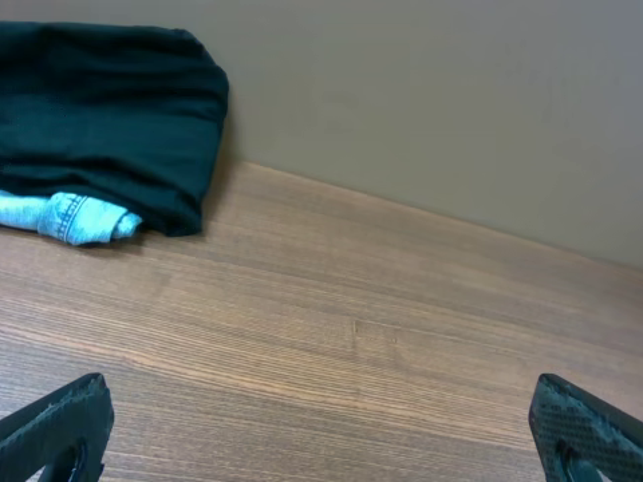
Measured from the camera, the surface at (612, 253) is 673 mm away.
The camera is separated from the surface at (22, 62) by 428 mm.
Along the camera's viewing axis, the surface at (133, 178) is 387 mm out.
Depth-wise, the surface at (335, 308) exceeds the surface at (450, 405) by 58 mm.
The distance between the lens and the surface at (464, 86) is 538 mm.
Measured point to point, the surface at (612, 253) and the surface at (200, 233) are 627 mm apart.
The distance of the surface at (133, 178) from the surface at (464, 86) is about 401 mm.
From where the picture was taken, the surface at (200, 233) is about 427 mm away.
